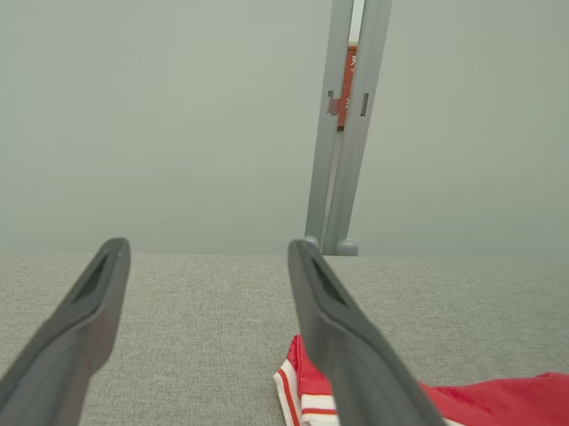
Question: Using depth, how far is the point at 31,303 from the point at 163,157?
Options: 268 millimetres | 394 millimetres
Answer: 394 millimetres

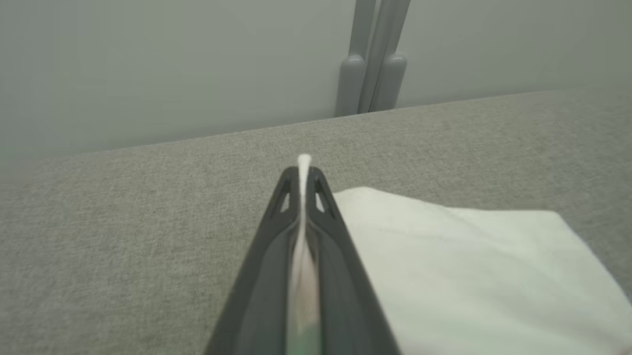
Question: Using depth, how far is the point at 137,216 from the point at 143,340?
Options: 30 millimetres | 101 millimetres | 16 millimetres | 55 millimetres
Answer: 55 millimetres

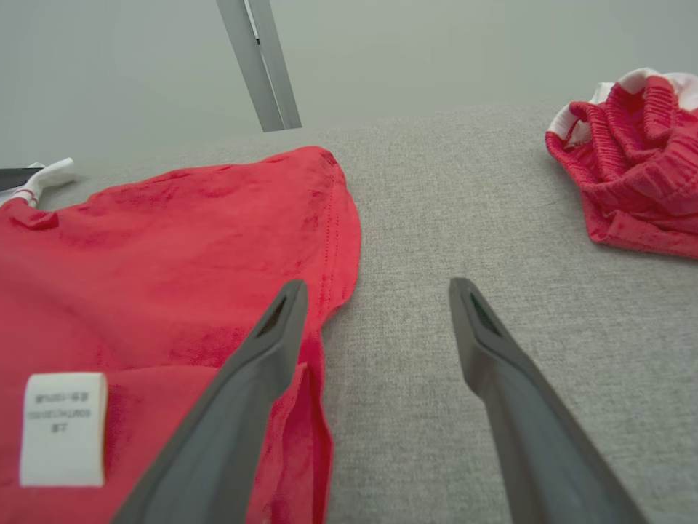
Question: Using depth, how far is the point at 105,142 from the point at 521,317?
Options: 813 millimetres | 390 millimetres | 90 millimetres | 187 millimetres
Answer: 813 millimetres

